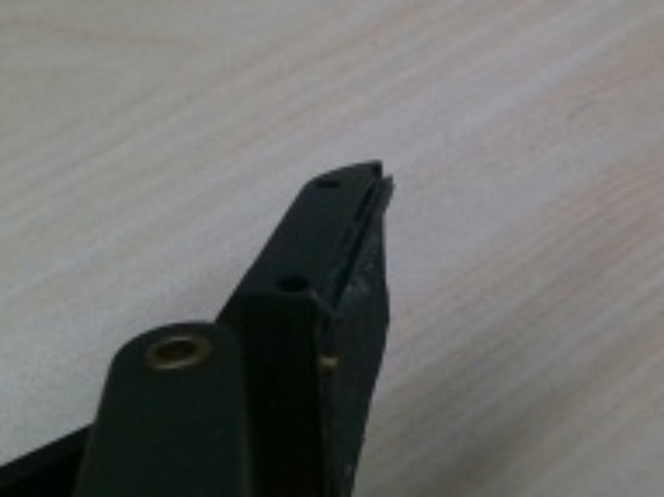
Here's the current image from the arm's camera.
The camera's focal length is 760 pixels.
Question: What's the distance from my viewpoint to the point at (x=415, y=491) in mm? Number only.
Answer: 124

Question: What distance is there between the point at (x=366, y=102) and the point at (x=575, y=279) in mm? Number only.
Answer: 57

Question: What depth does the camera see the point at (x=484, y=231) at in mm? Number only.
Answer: 146

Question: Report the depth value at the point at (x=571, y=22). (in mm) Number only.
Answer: 171

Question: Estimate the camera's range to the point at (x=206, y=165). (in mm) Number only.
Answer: 152

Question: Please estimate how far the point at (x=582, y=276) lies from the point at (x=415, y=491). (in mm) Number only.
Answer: 51

